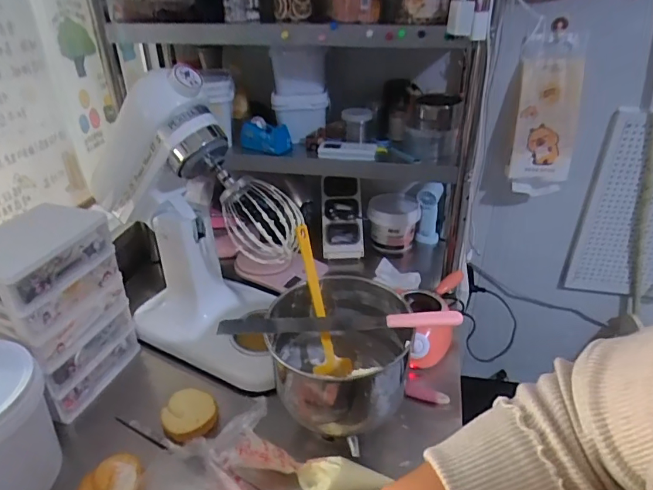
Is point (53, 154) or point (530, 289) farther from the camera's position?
point (530, 289)

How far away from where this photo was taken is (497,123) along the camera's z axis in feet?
3.414

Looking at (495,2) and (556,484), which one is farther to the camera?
(495,2)

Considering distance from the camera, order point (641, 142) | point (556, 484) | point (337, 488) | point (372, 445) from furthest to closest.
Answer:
1. point (641, 142)
2. point (372, 445)
3. point (337, 488)
4. point (556, 484)

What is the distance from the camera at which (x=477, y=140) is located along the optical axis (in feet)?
3.412

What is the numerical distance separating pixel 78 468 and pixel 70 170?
590 mm

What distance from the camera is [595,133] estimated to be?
3.483 ft

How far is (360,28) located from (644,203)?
2.703 ft

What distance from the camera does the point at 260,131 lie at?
1.019m

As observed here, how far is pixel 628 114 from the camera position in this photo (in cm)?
104.8

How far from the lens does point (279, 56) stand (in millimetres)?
1025

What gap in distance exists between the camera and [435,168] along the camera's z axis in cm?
92.5

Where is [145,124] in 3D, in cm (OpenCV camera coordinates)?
(-28.3, -18.8, 72.9)

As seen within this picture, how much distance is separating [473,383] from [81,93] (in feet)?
4.201

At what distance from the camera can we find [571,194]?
1124 mm

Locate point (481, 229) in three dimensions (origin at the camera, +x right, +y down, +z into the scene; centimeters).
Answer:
(40.9, -4.1, 123.2)

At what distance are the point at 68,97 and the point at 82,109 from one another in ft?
0.147

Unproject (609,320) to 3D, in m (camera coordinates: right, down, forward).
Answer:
(0.781, 0.208, 1.291)

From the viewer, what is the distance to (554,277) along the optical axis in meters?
1.267

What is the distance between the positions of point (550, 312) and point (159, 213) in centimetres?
106.1

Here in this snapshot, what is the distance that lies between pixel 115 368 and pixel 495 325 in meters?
0.858

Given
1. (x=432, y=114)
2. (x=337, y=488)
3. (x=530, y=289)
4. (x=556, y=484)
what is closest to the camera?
(x=556, y=484)

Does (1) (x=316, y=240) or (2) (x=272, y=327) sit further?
(1) (x=316, y=240)
